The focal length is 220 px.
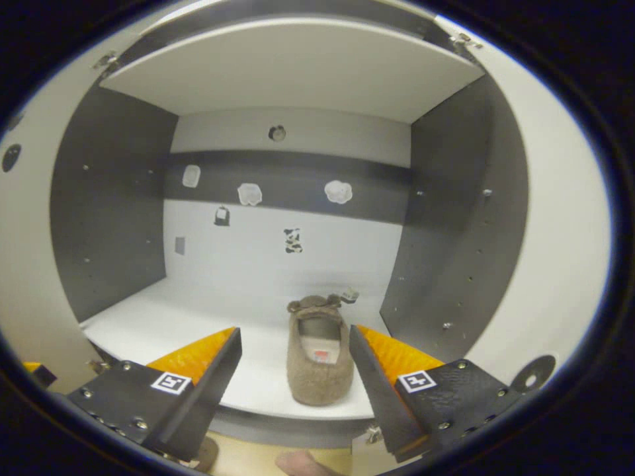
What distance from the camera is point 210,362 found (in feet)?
0.272

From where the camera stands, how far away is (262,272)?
0.395 meters

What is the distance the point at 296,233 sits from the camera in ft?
1.244

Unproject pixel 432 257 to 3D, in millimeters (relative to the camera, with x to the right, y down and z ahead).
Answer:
(155, 28, 252)

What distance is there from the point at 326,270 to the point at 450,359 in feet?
0.924

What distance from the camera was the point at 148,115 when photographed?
8.91 inches

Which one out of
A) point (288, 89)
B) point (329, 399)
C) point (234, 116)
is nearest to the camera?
point (329, 399)

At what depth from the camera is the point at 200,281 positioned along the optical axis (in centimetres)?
40.3

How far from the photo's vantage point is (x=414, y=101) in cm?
24.9

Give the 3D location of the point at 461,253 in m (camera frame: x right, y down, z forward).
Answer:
(0.155, 0.017, 0.188)

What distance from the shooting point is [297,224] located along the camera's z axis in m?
0.376

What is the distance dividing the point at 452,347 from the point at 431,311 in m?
0.070

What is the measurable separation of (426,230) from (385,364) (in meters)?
0.243

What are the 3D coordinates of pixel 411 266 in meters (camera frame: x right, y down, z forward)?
(0.152, 0.051, 0.315)

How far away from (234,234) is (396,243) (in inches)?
12.12

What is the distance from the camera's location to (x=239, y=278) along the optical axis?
39.9cm

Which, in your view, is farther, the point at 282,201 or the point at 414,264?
the point at 282,201

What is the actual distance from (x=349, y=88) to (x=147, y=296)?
557 mm

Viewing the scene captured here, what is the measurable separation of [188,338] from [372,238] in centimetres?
36.1

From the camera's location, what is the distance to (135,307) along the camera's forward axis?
255mm

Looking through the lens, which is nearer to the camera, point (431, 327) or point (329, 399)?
point (329, 399)

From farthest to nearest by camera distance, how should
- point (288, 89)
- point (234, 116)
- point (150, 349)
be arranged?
1. point (234, 116)
2. point (288, 89)
3. point (150, 349)

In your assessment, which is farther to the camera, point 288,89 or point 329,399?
point 288,89
